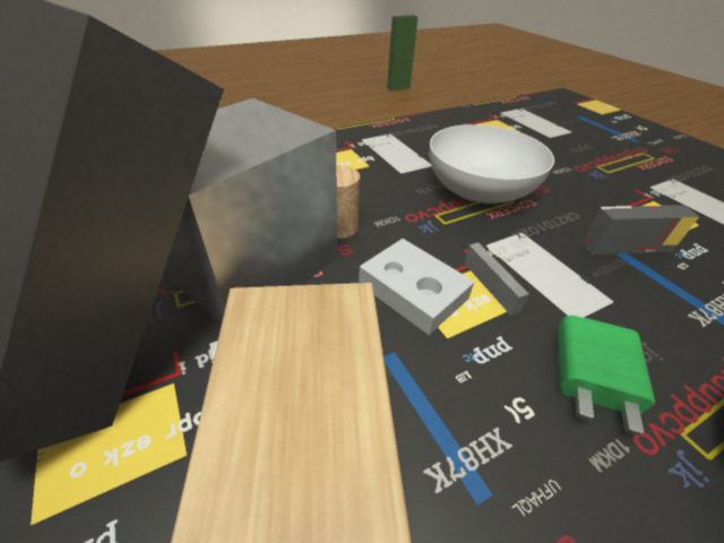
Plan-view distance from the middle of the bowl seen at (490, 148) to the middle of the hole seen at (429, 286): 161 mm
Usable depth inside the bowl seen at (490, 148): 33 mm
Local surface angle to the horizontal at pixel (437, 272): 1°
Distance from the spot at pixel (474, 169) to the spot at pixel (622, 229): 143 mm
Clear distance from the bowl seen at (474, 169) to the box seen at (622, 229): 48 mm
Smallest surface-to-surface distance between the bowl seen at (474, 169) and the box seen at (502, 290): 56 mm
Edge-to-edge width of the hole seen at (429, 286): 16 mm
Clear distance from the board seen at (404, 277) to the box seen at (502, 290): 16 mm
